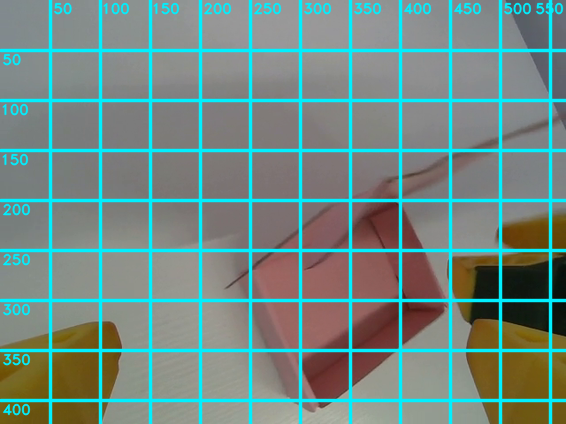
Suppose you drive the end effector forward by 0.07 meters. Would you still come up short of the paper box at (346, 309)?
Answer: yep
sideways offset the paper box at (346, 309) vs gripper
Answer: right 0.052 meters
